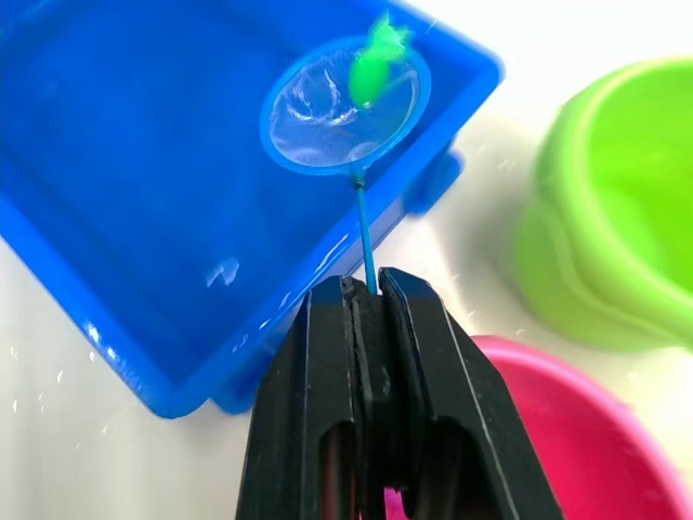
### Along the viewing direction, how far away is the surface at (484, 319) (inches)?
approx. 9.0 in

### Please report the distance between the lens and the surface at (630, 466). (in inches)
approx. 5.5 in

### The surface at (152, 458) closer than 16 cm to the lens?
no

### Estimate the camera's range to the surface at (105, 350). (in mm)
approx. 144 mm

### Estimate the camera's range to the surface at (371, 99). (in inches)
approx. 6.9 in

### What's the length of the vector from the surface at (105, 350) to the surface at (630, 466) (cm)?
approx. 18.1 cm

